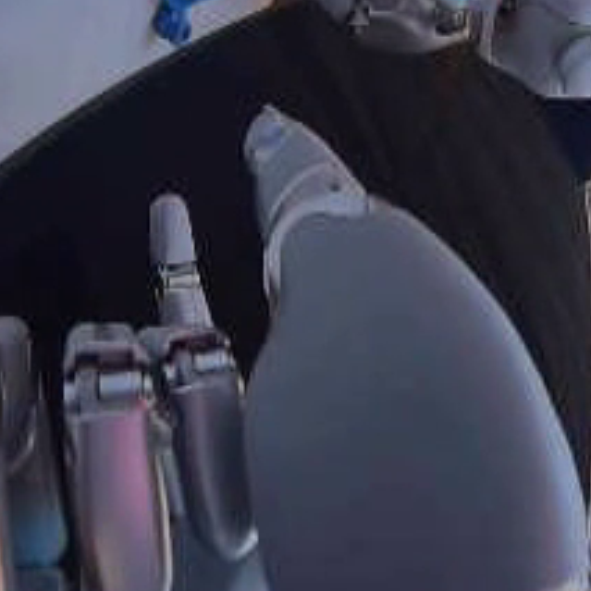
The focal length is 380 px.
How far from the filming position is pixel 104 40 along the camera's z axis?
6.88 inches

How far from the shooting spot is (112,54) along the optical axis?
19.1cm

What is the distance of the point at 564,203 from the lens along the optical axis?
4.618ft

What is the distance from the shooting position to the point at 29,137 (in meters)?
0.173

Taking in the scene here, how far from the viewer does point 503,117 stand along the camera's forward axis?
1.307 m

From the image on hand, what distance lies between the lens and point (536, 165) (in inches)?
53.23

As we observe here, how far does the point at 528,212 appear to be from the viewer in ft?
3.917

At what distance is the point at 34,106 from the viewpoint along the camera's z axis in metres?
0.160
